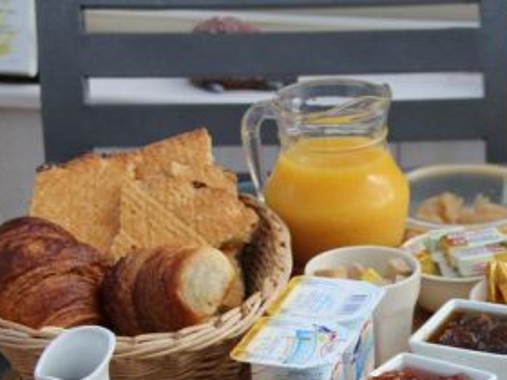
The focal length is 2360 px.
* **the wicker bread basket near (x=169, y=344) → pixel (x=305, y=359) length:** 9 centimetres
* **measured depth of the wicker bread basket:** 145 centimetres
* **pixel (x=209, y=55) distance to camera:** 197 centimetres
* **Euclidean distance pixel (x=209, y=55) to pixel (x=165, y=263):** 53 centimetres
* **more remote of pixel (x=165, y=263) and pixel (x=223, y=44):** Pixel (x=223, y=44)
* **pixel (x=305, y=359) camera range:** 143 centimetres
